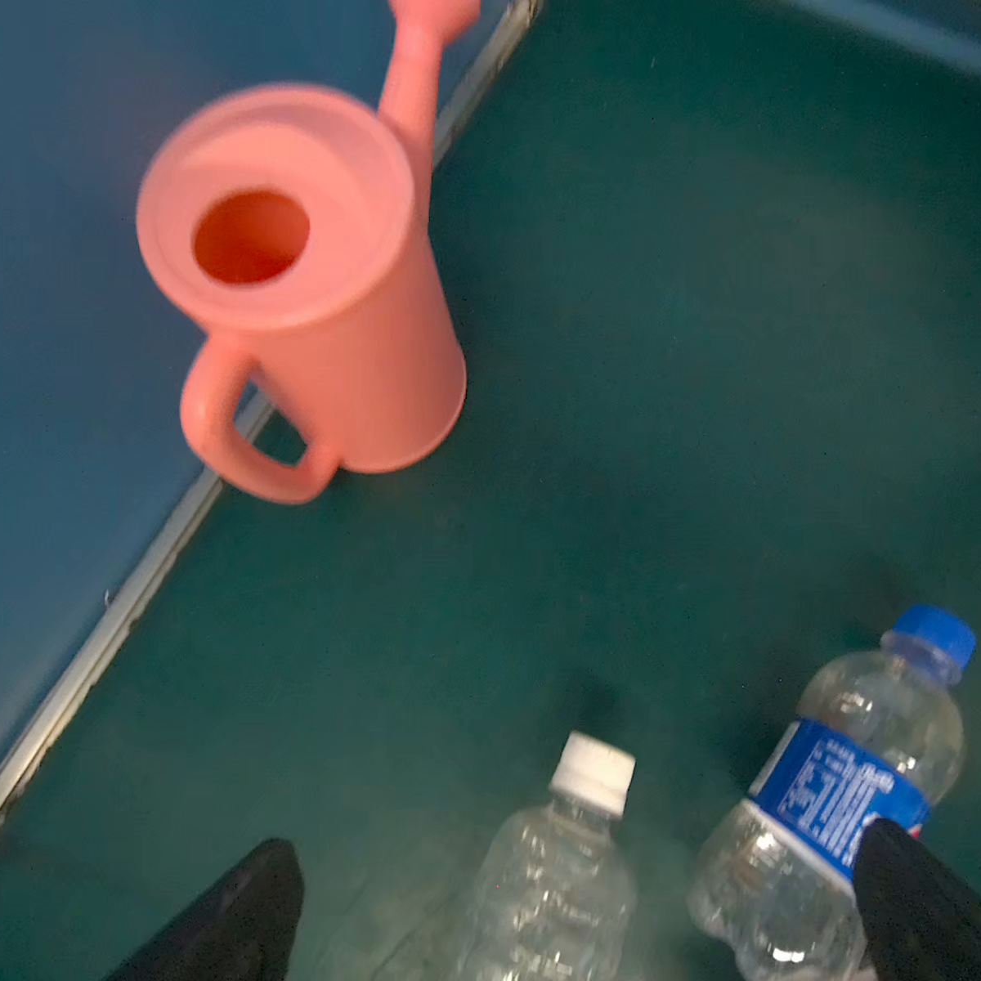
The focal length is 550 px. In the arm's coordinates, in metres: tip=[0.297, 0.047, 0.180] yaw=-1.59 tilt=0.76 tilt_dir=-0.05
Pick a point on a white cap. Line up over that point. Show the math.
White cap: at (592, 774)
Going straight down, the gripper lands at: (550, 771)
Gap right in the image: about 0.016 m
Gap up in the image: about 0.001 m
Image right, in the arm's axes = (cos(yaw), sin(yaw)) = (cos(-1.59), sin(-1.59)) = (-0.019, -1.000)
Image up, in the arm's axes = (-sin(yaw), cos(yaw)) = (1.000, -0.019)
Move = gap right * image right + gap up * image up = 0.016 * (-0.019, -1.000) + 0.001 * (1.000, -0.019) = (0.001, -0.016) m
New position = tip + move = (0.297, 0.047) + (0.001, -0.016) = (0.298, 0.031) m
Distance to move = sqrt(0.001^2 + (-0.016)^2) = 0.016 m
Lined up to begin with (within 0.02 m)? 0.016 < 0.02, so yes
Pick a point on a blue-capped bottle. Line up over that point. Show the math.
Blue-capped bottle: at (870, 754)
Going straight down, the gripper lands at: (550, 771)
Gap right in the image: about 0.121 m
Gap up in the image: about 0.008 m
Image right, in the arm's axes = (cos(yaw), sin(yaw)) = (cos(-1.59), sin(-1.59)) = (-0.019, -1.000)
Image up, in the arm's axes = (-sin(yaw), cos(yaw)) = (1.000, -0.019)
Move = gap right * image right + gap up * image up = 0.121 * (-0.019, -1.000) + 0.008 * (1.000, -0.019) = (0.006, -0.121) m
New position = tip + move = (0.297, 0.047) + (0.006, -0.121) = (0.303, -0.074) m
Distance to move = sqrt(0.006^2 + (-0.121)^2) = 0.121 m
Lined up to begin with (within 0.02 m)? 0.121 >= 0.02, so no
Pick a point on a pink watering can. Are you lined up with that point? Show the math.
Pink watering can: at (287, 185)
Going straight down, the gripper lands at: (550, 771)
Gap right in the image: about -0.094 m
Gap up in the image: about 0.187 m
Image right, in the arm's axes = (cos(yaw), sin(yaw)) = (cos(-1.59), sin(-1.59)) = (-0.019, -1.000)
Image up, in the arm's axes = (-sin(yaw), cos(yaw)) = (1.000, -0.019)
Move = gap right * image right + gap up * image up = -0.094 * (-0.019, -1.000) + 0.187 * (1.000, -0.019) = (0.189, 0.090) m
New position = tip + move = (0.297, 0.047) + (0.189, 0.090) = (0.486, 0.137) m
Distance to move = sqrt(0.189^2 + 0.090^2) = 0.209 m
Lined up (within 0.02 m)? 0.209 >= 0.02, so no
